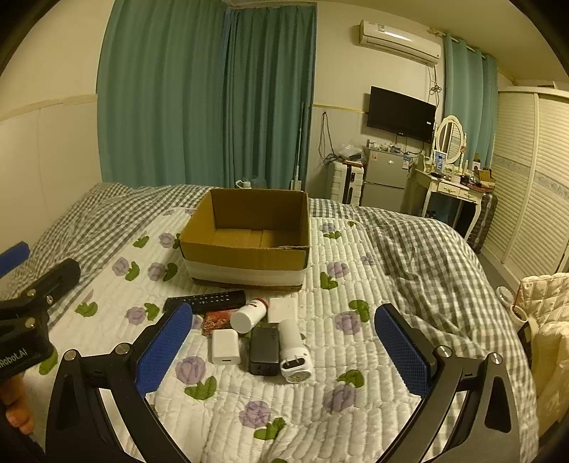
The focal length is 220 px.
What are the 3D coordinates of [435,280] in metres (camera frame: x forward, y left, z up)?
(0.319, -0.270, -0.074)

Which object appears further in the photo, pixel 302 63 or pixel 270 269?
pixel 302 63

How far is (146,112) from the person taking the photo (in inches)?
39.91

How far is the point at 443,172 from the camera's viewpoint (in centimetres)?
164.0

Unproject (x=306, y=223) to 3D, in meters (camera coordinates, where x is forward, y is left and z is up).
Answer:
(0.406, -0.041, 0.029)

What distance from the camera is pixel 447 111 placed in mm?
1542

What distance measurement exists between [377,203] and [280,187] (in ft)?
3.52

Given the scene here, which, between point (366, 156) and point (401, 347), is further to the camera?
point (366, 156)

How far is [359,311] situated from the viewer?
13.22 inches

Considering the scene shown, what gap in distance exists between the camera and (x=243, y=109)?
2.04 m

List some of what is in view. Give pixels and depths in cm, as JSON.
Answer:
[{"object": "white pill bottle", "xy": [248, 315], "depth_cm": 30.4}, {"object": "flat white square box", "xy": [282, 310], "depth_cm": 35.3}, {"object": "small red packet", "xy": [218, 318], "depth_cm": 34.3}, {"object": "black power adapter", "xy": [264, 350], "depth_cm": 27.5}, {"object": "open cardboard box", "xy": [245, 261], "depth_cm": 34.7}, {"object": "white charger cube", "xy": [224, 346], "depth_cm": 27.9}]

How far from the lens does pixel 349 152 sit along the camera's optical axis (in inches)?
67.73

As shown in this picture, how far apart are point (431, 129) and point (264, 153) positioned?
1849mm

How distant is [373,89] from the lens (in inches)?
64.68

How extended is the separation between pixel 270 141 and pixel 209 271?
6.882 feet

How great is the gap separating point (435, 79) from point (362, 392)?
2.74 m

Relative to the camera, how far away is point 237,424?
0.19 m

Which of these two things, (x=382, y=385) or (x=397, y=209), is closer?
(x=382, y=385)
